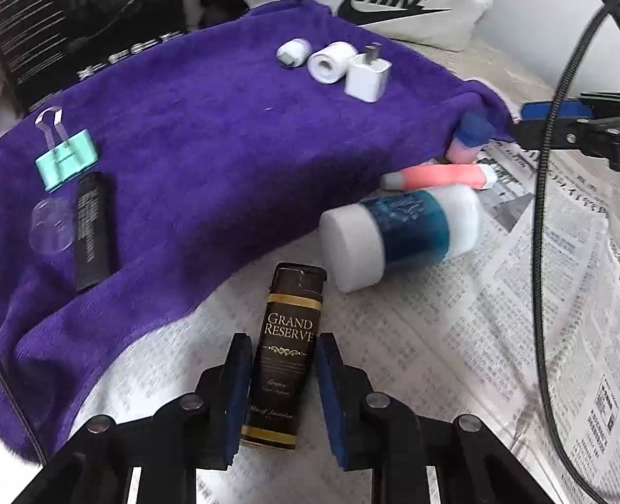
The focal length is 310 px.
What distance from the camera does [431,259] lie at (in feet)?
0.418

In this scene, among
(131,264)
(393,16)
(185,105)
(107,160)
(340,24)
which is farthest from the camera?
(393,16)

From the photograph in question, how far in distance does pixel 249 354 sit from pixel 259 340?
1.6 cm

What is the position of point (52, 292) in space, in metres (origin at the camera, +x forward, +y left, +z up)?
(0.110, 0.125, -0.019)

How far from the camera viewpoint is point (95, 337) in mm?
98

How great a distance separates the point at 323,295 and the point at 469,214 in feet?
0.254

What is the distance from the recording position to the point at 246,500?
9.1 centimetres

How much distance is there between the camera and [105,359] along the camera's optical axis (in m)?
0.109

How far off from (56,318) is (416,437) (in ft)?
0.408

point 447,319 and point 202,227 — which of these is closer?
point 202,227

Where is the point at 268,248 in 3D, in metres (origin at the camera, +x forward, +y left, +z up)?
(0.140, 0.019, 0.002)

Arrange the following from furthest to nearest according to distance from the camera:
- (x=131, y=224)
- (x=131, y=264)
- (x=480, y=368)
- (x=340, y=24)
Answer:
(x=340, y=24)
(x=131, y=224)
(x=480, y=368)
(x=131, y=264)

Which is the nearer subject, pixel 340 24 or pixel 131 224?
pixel 131 224

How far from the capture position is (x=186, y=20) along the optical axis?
0.847ft

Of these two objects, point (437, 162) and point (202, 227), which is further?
point (437, 162)

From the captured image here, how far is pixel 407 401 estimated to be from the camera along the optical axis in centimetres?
11.6

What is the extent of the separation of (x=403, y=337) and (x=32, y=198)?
24.0 cm

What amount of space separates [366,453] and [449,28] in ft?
1.427

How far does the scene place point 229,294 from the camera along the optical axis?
13.5cm

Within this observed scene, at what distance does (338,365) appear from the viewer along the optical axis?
0.096 meters

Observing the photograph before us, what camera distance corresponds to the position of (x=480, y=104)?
184mm

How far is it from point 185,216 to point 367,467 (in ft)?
0.451

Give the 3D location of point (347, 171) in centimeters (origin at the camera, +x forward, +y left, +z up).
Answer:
(13.7, -1.8, 3.7)
